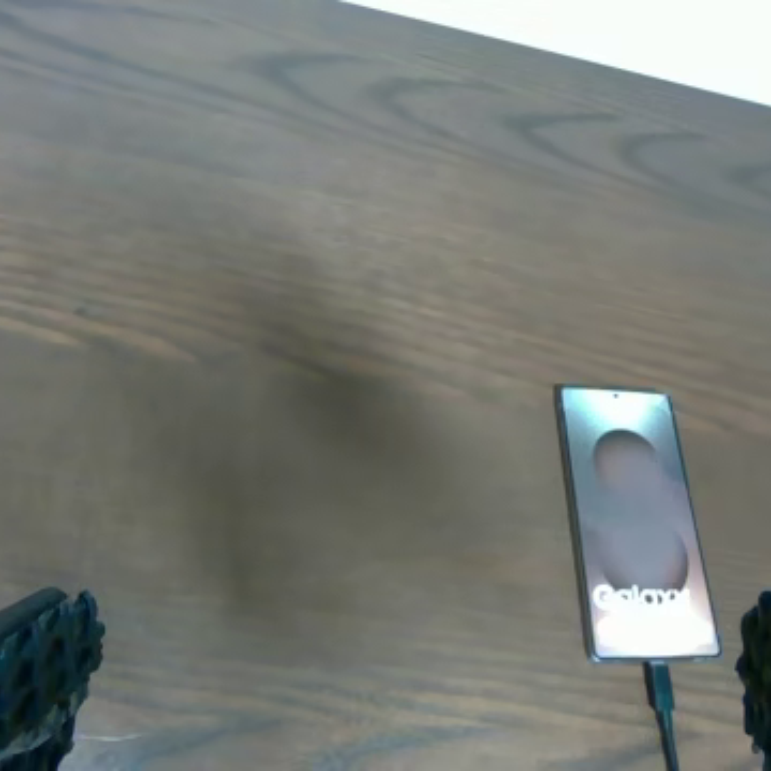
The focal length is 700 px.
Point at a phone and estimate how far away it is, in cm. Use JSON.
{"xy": [637, 538], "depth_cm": 40.1}
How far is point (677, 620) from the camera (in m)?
0.38
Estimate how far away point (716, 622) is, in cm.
39.5
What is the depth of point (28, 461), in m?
0.35
